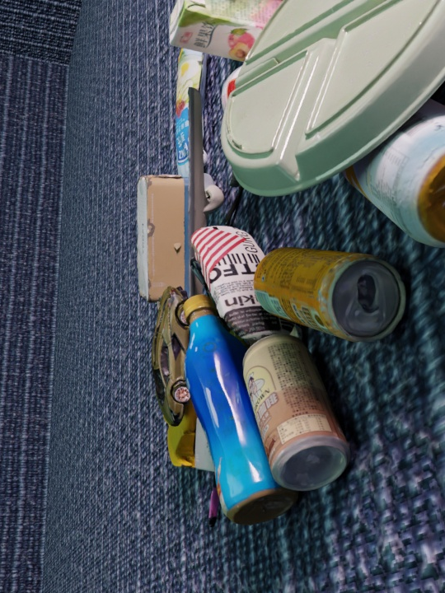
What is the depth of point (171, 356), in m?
0.832
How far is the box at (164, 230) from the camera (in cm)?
100.8
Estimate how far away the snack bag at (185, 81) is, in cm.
102.2
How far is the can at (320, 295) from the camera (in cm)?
54.7
